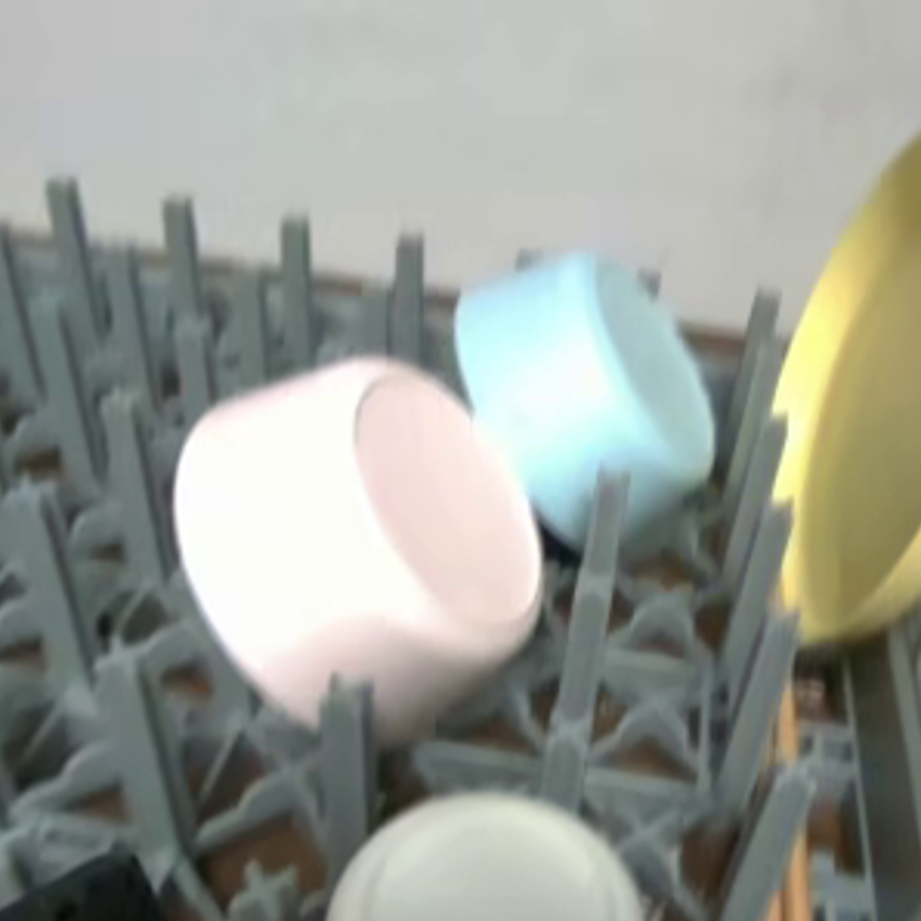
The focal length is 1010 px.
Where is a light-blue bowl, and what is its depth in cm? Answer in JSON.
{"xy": [579, 372], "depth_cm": 34.6}
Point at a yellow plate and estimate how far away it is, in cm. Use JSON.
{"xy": [916, 356], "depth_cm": 35.8}
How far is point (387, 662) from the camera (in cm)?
26.7
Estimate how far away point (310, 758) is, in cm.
30.4
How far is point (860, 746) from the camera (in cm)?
33.6
